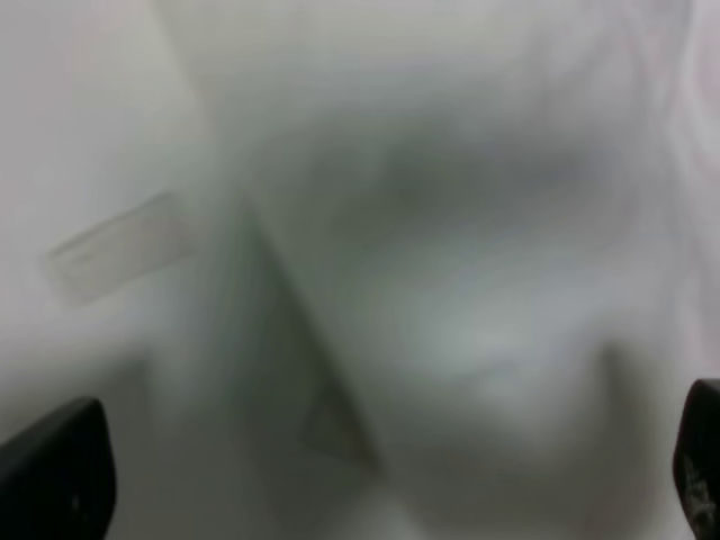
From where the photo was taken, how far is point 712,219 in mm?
160

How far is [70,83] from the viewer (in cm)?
11.6

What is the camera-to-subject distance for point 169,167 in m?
0.122

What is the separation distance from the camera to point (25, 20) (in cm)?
11.3

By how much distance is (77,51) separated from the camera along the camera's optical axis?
0.116 metres

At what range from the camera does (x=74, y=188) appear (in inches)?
4.60

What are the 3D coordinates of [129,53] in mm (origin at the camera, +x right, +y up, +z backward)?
(-39, 37, -119)

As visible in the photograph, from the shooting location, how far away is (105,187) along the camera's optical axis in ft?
0.389

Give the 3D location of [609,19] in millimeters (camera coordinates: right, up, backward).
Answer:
(55, 54, -152)

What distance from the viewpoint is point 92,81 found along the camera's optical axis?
0.385ft

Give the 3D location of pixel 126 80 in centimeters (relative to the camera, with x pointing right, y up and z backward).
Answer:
(-4.0, 3.2, -11.9)

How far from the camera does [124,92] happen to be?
0.119m
